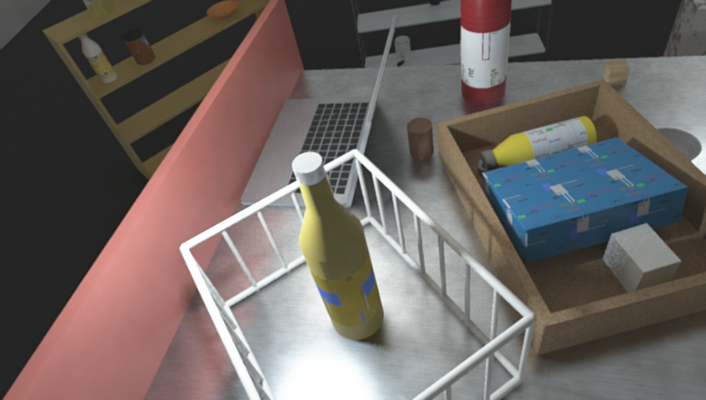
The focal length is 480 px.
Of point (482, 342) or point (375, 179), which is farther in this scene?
point (375, 179)

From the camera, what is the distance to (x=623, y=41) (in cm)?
226.2

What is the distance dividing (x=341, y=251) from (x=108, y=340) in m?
0.32

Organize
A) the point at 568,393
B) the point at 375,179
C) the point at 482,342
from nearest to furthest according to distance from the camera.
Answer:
1. the point at 568,393
2. the point at 482,342
3. the point at 375,179

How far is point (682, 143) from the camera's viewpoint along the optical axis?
788 millimetres

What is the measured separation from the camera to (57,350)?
51.9cm

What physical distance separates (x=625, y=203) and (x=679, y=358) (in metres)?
0.20

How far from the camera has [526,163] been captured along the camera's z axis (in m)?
0.74

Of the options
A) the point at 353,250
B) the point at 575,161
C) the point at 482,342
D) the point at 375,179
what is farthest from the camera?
the point at 575,161

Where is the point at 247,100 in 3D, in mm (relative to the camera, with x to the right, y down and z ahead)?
(-200, -189, 908)

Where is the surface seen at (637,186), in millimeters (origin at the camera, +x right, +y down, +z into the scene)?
(385, -19, 647)

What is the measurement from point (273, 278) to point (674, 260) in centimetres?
54.6

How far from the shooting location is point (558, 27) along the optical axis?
244.1 cm

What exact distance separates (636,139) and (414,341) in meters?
0.48

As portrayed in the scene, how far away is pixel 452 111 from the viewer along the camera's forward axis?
0.96 metres

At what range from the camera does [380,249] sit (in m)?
0.76

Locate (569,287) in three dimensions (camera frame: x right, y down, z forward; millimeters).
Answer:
(296, 120, 654)

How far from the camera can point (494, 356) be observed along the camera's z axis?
605mm

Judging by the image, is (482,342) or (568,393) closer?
(568,393)

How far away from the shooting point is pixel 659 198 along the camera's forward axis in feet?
2.06

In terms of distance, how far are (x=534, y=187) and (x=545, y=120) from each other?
220mm

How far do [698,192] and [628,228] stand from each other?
0.11 m
